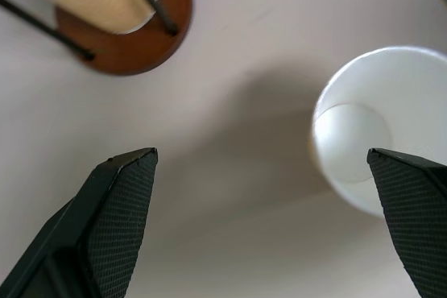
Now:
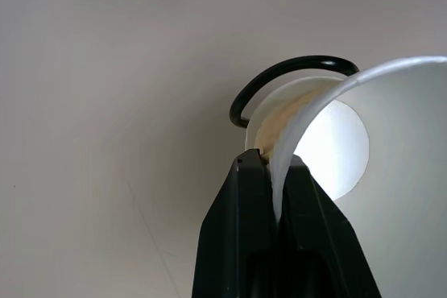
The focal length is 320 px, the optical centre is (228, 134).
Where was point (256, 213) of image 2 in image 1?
on the gripper
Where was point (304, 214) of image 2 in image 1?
on the gripper
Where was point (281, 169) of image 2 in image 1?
moved
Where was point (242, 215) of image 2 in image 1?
on the gripper
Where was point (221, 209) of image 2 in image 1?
on the gripper
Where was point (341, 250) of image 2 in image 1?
on the gripper
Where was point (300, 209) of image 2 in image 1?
on the gripper
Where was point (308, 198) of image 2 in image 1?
on the gripper
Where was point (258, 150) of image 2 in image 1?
on the gripper
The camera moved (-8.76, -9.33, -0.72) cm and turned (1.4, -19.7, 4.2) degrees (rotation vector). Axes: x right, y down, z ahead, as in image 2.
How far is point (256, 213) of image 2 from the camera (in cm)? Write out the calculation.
In image 1: it moves with the camera, so can't triangulate
Estimated depth ~ 6.3 cm
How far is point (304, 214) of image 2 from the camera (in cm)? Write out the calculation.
In image 1: it moves with the camera, so can't triangulate
Estimated depth ~ 6.3 cm
